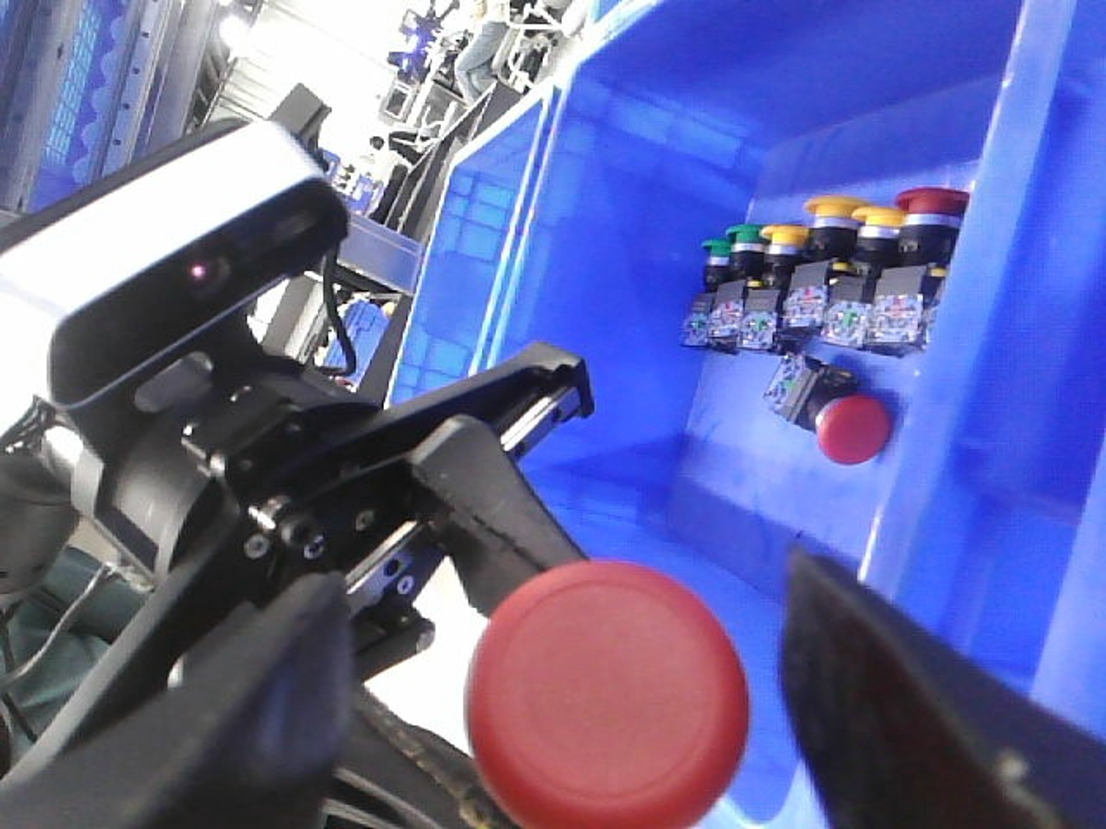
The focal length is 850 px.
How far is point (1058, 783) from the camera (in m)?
0.064
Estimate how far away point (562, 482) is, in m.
0.612
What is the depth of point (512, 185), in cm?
97.8
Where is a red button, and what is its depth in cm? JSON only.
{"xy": [609, 712], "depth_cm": 11.2}
